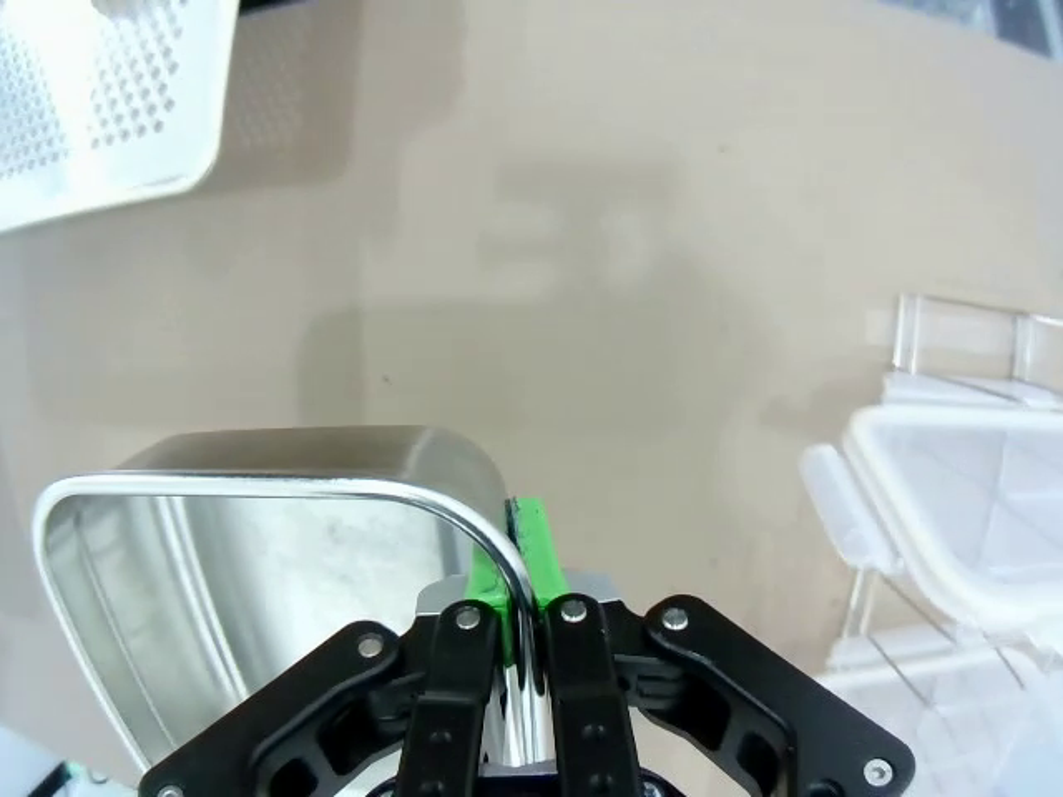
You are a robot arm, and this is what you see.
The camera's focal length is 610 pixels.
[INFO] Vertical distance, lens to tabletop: 287 millimeters
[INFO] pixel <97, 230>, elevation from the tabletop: 0 millimeters
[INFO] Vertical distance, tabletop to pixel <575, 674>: 208 millimeters
